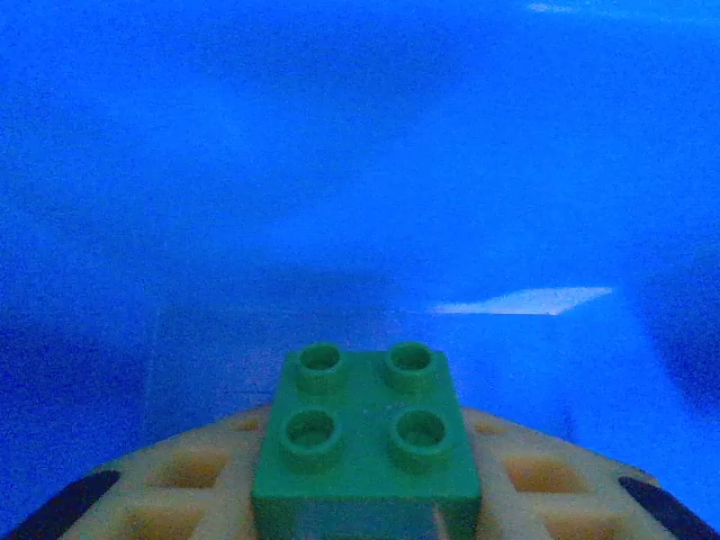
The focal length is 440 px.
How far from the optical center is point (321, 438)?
68 millimetres

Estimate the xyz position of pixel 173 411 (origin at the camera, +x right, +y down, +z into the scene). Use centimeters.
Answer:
(-5.7, 4.4, 13.4)

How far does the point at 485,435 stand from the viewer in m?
0.07

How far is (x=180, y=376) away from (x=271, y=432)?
8.1cm

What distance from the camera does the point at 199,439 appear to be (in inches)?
2.87

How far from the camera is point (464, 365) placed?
14.7 cm

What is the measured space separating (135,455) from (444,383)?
0.171 feet

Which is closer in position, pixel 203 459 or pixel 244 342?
pixel 203 459

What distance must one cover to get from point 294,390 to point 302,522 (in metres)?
0.02

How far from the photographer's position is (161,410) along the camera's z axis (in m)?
0.13

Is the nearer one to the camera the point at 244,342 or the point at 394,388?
the point at 394,388

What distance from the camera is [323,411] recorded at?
0.07 meters

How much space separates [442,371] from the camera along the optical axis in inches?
3.17

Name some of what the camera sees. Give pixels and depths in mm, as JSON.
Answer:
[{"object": "green brick", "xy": [366, 432], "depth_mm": 68}]

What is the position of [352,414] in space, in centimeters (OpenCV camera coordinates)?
(-0.1, 2.4, 7.2)

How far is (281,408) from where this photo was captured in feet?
0.24

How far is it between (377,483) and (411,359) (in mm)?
26

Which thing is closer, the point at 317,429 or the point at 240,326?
the point at 317,429
